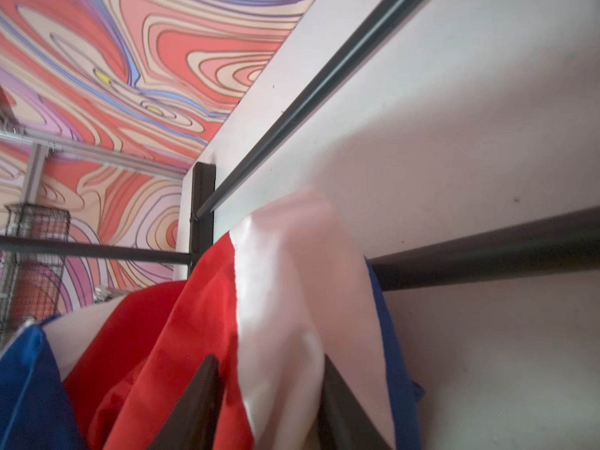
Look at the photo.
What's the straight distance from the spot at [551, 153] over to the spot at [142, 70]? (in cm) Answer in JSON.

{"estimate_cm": 56.1}

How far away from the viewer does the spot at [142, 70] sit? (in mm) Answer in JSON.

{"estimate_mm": 434}

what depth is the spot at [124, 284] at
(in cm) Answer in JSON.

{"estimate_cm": 67.3}

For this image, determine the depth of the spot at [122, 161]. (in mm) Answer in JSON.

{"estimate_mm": 699}

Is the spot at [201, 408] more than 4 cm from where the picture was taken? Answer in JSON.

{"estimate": true}

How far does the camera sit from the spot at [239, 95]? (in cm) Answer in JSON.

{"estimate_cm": 49.8}

